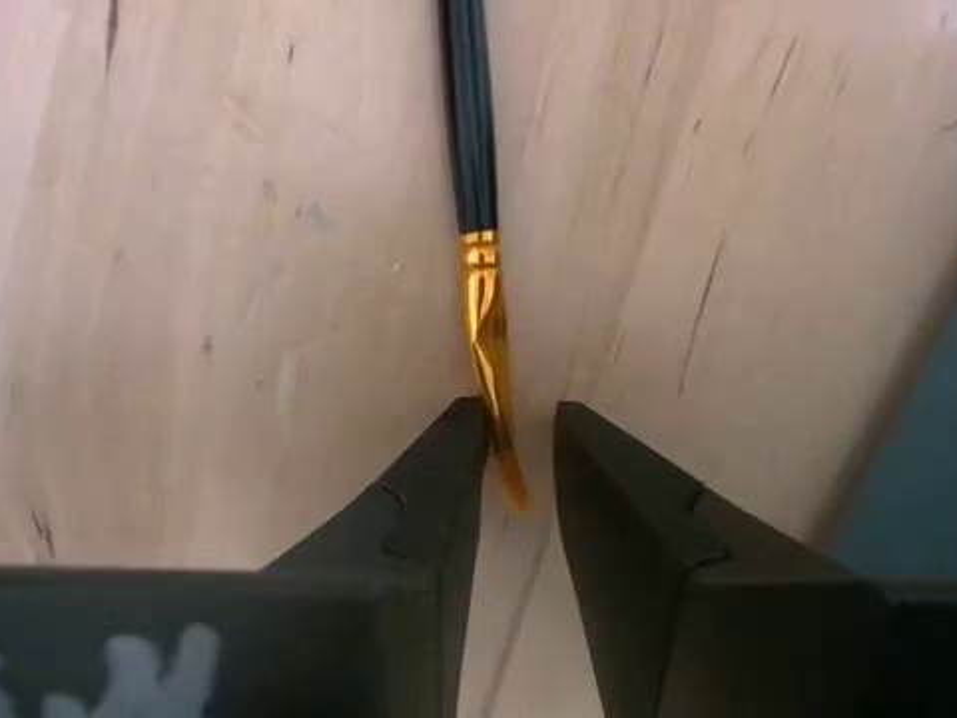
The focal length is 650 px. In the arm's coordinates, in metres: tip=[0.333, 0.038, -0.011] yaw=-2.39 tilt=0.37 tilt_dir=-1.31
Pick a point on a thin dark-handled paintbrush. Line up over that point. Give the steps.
Thin dark-handled paintbrush: at (467, 86)
Going straight down, the gripper lands at: (527, 471)
Error right in the picture ≈ -0.013 m
Error up in the picture ≈ 0.060 m
Picture right, in the arm's axes = (cos(yaw), sin(yaw)) = (cos(-2.39), sin(-2.39)) = (-0.731, -0.683)
Picture up, in the arm's axes = (-sin(yaw), cos(yaw)) = (0.683, -0.731)
Move = error right * picture right + error up * picture up = -0.013 * (-0.731, -0.683) + 0.060 * (0.683, -0.731) = (0.050, -0.035) m
New position = tip + move = (0.333, 0.038) + (0.050, -0.035) = (0.383, 0.003) m
Distance to move = sqrt(0.050^2 + (-0.035)^2) = 0.061 m
Lined up already (within 0.02 m)? 0.061 >= 0.02, so no
